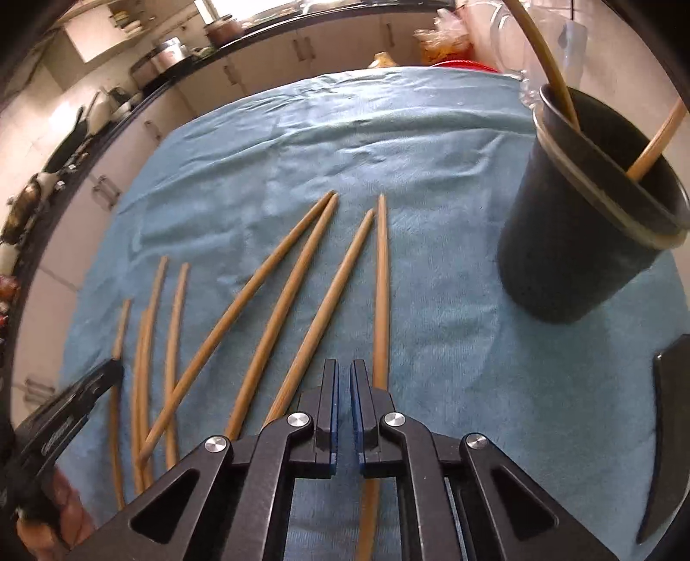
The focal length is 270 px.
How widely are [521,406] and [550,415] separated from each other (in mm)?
20

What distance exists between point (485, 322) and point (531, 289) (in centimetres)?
3.0

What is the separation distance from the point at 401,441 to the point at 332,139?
0.235 meters

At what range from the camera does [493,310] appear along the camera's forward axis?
0.405 feet

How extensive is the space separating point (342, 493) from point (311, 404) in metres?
0.059

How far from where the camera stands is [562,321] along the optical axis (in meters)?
0.104

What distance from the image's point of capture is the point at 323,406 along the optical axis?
87 millimetres

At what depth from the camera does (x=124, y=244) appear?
23.4 centimetres

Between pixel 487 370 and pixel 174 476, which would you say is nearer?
pixel 174 476

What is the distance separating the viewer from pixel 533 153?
7.1cm

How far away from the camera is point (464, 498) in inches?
2.02

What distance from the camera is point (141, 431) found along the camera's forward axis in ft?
0.436

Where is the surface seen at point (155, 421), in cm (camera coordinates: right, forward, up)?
(-12.9, 13.7, -8.6)

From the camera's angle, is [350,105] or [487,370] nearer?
[487,370]

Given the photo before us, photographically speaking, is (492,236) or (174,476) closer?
(174,476)

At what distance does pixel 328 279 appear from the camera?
0.151 meters

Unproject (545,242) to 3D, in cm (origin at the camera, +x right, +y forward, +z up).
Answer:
(8.3, 8.1, 2.2)

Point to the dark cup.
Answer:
(574,242)
